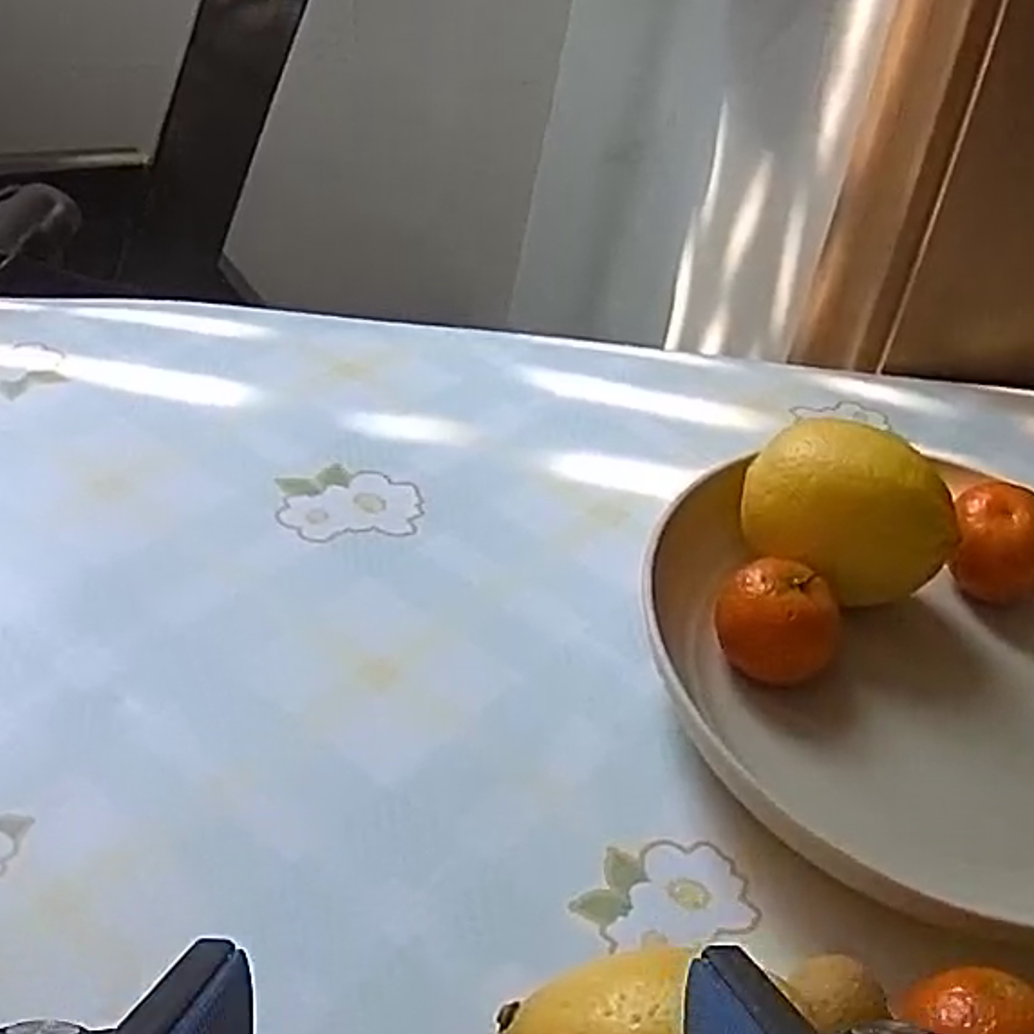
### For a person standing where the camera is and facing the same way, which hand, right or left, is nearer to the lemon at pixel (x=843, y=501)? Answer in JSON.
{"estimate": "right"}

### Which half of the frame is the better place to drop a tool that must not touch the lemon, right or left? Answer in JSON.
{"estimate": "left"}

